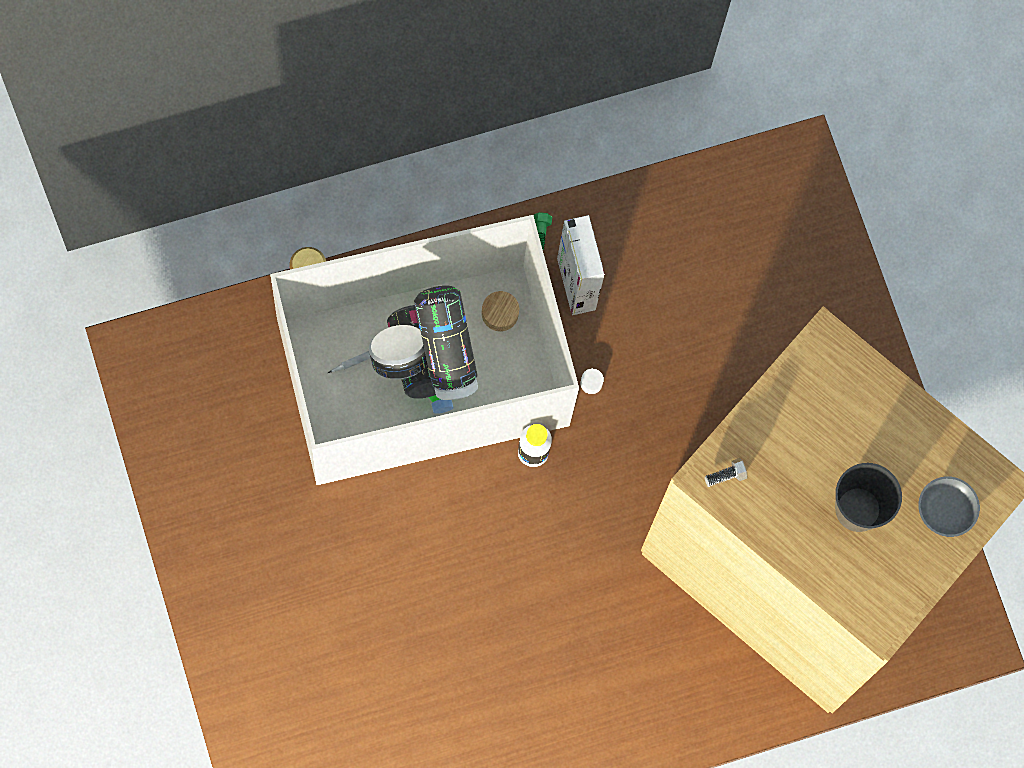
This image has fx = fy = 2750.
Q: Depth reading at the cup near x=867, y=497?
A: About 355 cm from the camera.
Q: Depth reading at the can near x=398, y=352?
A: About 387 cm from the camera.
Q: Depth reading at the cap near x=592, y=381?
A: About 404 cm from the camera.
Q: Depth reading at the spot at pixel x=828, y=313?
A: About 362 cm from the camera.
